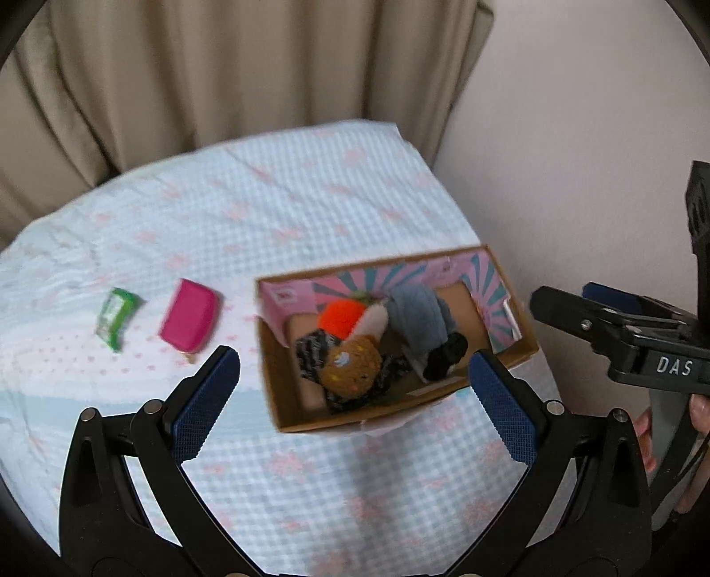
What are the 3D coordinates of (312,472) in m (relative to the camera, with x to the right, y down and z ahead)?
(-0.048, 0.224, 0.250)

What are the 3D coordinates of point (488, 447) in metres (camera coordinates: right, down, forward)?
(0.165, 0.211, 0.257)

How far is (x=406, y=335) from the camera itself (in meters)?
0.303

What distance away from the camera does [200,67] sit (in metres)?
0.393

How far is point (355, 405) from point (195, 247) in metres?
0.331

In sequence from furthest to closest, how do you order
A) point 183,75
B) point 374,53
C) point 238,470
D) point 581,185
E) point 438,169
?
point 438,169
point 374,53
point 183,75
point 581,185
point 238,470

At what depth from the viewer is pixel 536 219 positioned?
46.3 cm

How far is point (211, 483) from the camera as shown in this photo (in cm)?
22.5

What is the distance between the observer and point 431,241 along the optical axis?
0.439m

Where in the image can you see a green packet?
(116,316)

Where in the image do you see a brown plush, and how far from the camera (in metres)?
(350, 370), 0.245 metres

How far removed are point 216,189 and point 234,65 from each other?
316 millimetres

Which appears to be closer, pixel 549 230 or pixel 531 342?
pixel 531 342

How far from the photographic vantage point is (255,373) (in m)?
0.308

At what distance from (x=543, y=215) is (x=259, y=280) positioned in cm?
52.2

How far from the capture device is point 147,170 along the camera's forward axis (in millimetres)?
443

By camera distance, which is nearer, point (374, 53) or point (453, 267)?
point (453, 267)

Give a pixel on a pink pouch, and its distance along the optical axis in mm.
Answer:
[191,320], 285 mm

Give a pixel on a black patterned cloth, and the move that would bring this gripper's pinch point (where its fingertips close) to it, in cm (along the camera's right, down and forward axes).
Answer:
[311,350], offset (-4.8, 4.9, 16.5)

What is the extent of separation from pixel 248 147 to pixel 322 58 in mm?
279

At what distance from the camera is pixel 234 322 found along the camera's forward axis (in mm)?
340

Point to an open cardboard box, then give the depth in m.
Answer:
[283,394], 0.240 m

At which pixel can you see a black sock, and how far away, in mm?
[446, 355], 295 mm
